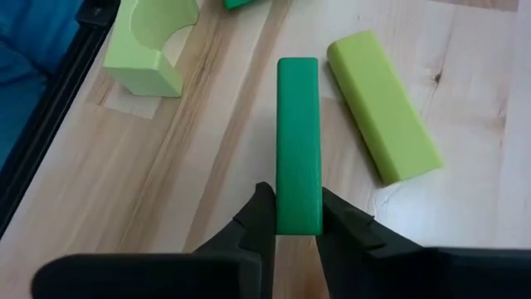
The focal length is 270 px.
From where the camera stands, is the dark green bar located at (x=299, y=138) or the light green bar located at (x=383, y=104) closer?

Pretty sure it's the dark green bar.

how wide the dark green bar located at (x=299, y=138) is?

Probably around 14 mm.

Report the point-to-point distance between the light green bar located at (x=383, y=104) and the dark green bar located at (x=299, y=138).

Close to 59 mm.

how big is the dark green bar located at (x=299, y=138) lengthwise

59 mm.

